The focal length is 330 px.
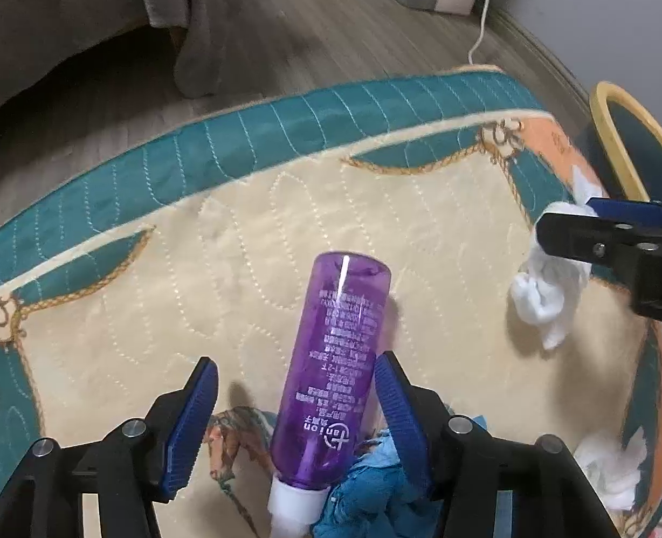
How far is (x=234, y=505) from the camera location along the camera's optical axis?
0.374ft

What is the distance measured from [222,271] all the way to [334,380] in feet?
0.236

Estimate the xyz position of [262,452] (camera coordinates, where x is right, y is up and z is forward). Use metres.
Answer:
(-0.028, -0.078, 0.124)

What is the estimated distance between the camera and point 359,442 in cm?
12.4

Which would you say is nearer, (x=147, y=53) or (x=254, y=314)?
(x=254, y=314)

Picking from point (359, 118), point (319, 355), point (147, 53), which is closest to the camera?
point (319, 355)

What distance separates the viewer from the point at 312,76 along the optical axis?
527 millimetres

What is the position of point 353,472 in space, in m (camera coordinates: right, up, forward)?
(0.010, -0.078, 0.110)

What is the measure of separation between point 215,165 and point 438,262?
121mm

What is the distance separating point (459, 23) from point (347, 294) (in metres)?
0.971

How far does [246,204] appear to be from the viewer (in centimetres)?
15.4

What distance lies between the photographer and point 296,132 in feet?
0.544

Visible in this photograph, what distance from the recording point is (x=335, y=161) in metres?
0.165

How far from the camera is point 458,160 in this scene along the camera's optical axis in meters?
0.176

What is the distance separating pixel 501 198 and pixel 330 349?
136 mm

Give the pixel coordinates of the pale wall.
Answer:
(593,4)

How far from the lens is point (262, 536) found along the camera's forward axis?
11.0 centimetres

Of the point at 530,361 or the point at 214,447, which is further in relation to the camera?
the point at 530,361
